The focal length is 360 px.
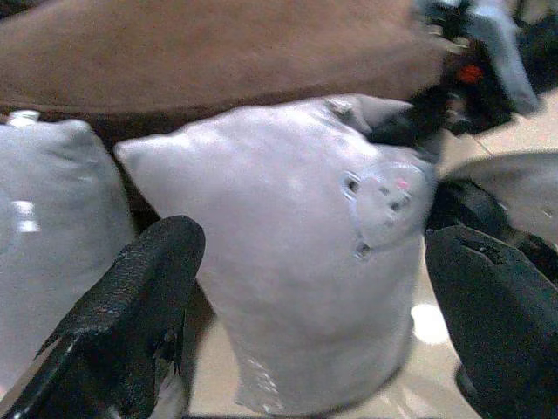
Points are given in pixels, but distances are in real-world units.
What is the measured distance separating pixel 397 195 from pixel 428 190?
0.040 meters

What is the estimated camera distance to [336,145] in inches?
11.10

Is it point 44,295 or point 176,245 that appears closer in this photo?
point 176,245

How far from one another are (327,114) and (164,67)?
171 millimetres

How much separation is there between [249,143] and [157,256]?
225 millimetres

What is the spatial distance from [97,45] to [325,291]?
331 millimetres

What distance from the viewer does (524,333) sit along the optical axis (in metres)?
0.065

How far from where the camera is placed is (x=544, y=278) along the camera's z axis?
0.223 feet

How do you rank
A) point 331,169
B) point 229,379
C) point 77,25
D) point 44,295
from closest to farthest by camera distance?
1. point 331,169
2. point 44,295
3. point 77,25
4. point 229,379

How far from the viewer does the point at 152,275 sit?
68 millimetres

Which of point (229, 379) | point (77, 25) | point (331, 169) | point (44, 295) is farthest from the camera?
point (229, 379)

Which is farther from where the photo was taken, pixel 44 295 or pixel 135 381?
pixel 44 295

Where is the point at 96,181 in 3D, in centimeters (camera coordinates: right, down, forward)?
(-16.5, -2.6, 30.9)

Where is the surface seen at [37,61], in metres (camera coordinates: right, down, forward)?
(-0.255, -0.154, 0.361)

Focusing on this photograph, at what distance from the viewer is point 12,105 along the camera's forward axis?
0.361 m

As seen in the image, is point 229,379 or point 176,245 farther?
point 229,379

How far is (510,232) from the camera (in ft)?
1.051

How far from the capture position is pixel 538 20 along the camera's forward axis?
21.2cm

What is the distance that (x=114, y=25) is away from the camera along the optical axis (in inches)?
14.32

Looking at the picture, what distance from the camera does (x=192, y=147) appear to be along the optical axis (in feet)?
0.964

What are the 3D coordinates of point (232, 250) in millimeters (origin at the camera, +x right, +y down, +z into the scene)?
(-44, 34, 303)

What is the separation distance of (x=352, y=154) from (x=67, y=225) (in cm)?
25.3

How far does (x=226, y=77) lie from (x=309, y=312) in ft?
0.777
